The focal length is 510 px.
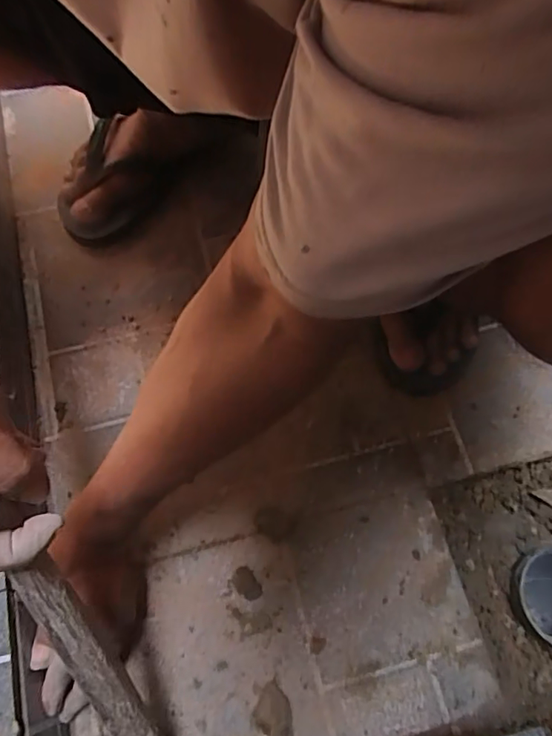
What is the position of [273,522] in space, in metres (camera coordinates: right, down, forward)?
(-0.002, 0.154, 0.485)

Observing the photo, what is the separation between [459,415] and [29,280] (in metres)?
0.52

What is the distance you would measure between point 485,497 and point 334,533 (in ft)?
0.54

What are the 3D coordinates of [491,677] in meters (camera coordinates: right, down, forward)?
(0.196, 0.282, 0.424)

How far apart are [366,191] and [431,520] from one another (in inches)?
15.47

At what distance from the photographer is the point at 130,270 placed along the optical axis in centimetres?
61.2

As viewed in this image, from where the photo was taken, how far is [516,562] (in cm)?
47.7

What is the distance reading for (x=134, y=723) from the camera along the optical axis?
0.33 meters

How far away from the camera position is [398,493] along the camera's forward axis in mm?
497

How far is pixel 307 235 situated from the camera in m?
0.20

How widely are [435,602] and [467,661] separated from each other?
57mm

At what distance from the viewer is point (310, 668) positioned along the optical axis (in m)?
0.43

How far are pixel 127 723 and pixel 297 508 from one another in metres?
0.23

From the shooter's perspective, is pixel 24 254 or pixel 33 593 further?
pixel 24 254

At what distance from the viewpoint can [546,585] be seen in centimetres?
51.3

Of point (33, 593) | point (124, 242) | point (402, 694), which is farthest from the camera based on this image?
point (124, 242)

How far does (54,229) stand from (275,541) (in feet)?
1.50

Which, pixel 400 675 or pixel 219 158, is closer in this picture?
pixel 400 675

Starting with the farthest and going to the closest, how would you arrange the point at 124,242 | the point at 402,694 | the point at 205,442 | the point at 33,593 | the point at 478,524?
the point at 124,242 → the point at 478,524 → the point at 402,694 → the point at 205,442 → the point at 33,593

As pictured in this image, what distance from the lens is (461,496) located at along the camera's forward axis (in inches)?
20.18

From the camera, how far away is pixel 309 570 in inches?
18.29

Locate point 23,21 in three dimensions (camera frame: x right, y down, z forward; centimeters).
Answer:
(-17.9, -24.2, 39.8)
